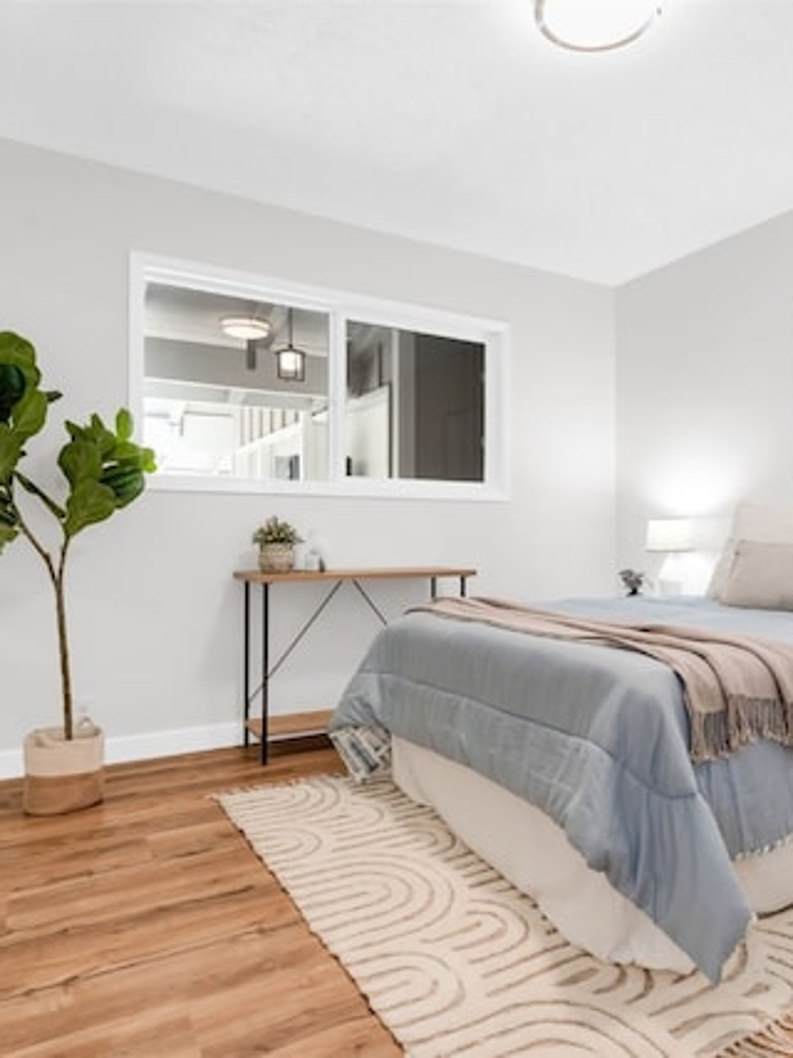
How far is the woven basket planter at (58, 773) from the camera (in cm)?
265.6
